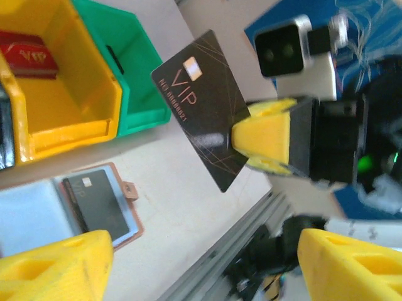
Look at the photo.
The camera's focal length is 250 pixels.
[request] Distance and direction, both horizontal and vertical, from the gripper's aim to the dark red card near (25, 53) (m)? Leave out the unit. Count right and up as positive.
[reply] -0.216, 0.049
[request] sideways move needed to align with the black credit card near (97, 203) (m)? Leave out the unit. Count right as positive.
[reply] -0.123
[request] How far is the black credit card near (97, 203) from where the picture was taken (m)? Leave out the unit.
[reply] 0.285
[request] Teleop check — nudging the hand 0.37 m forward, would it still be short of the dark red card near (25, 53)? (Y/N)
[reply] N
